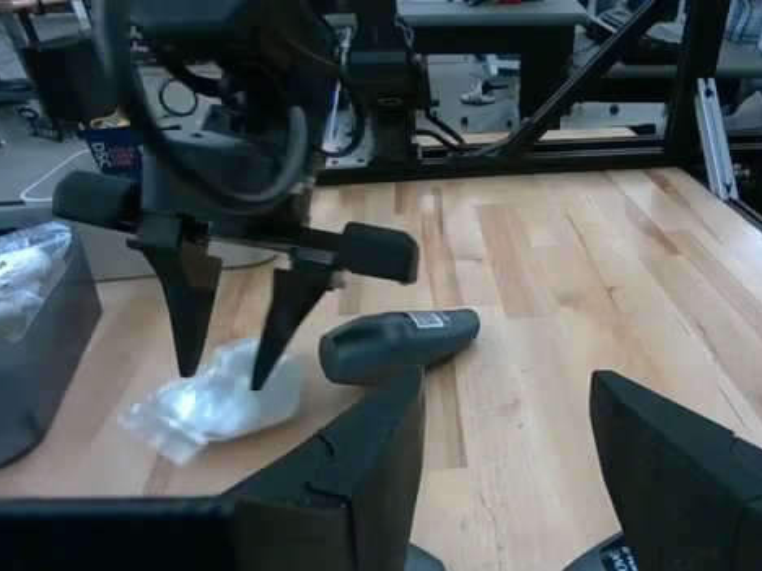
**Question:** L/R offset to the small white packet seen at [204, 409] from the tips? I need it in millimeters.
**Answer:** Left 154 millimeters

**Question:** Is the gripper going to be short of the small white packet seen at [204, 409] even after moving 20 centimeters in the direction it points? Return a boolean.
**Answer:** False

